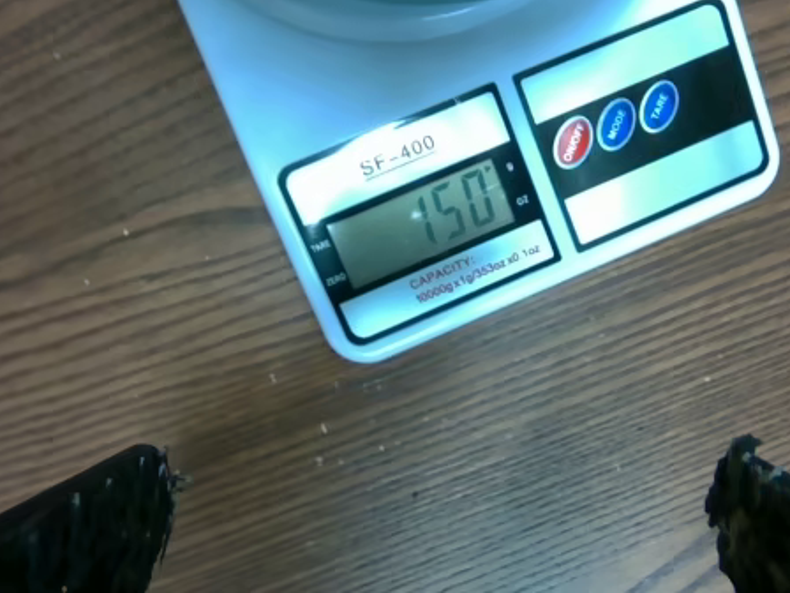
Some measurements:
Moving straight along its axis, the tool tip reaches the level of the display at (x=454, y=210) after 0.09 metres.
Measured against the claw, the scale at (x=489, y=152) lies right.
Per the wrist feed, pointing the jaws at the scale needs a move up.
The fingertips would come level with the scale after a forward move of 0.10 metres.
